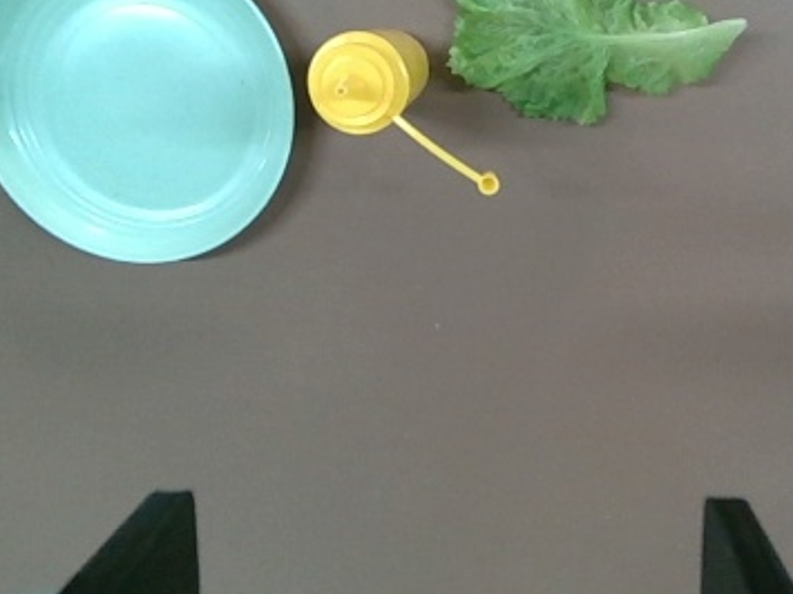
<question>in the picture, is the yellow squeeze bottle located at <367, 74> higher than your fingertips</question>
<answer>yes</answer>
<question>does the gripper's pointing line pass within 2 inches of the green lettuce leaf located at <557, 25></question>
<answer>no</answer>
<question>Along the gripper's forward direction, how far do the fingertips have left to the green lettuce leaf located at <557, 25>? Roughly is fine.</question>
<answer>approximately 0.37 metres</answer>
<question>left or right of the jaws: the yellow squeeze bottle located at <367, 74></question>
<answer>left</answer>
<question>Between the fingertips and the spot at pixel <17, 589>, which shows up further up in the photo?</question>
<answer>the fingertips</answer>
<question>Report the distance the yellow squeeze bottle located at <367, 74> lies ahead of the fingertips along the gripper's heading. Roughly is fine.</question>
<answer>approximately 0.24 metres</answer>
